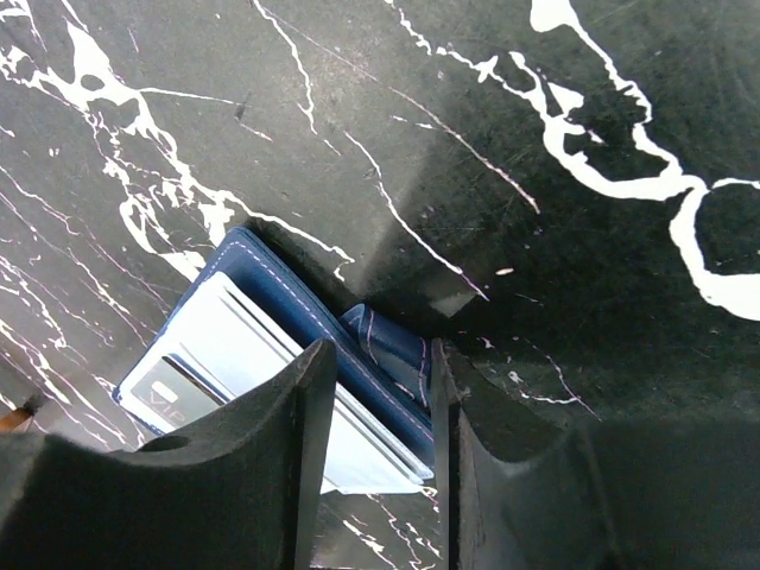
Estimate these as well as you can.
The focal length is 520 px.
From the camera's perspective, if the gripper moves sideways to knock the grey credit card marked VIP seen at 170,392 aside, is the gripper side closest to the grey credit card marked VIP seen at 170,392 its left or right?
Answer:
Left.
Would an arrow drawn from the gripper pointing toward the grey credit card marked VIP seen at 170,392 aim to the right or left?
Answer:
Left.
If the blue cover seen at 244,258 were knocked straight sideways toward the farther of the photo's left and right edges, which edge would it head for, right or left?
Answer:
Right.
